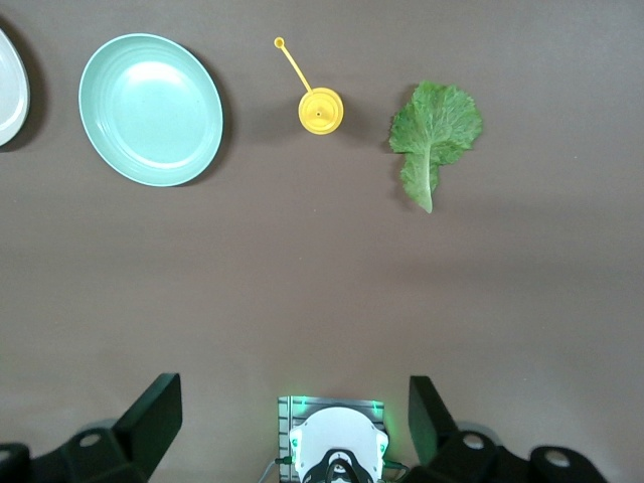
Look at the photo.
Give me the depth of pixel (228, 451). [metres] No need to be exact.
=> 0.78 metres
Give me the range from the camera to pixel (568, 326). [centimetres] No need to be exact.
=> 64 centimetres
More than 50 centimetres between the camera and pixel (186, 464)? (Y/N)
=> Y
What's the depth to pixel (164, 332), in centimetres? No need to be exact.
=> 69 centimetres
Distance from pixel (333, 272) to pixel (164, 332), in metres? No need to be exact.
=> 0.32 metres
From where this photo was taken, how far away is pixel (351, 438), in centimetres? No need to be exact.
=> 67 centimetres
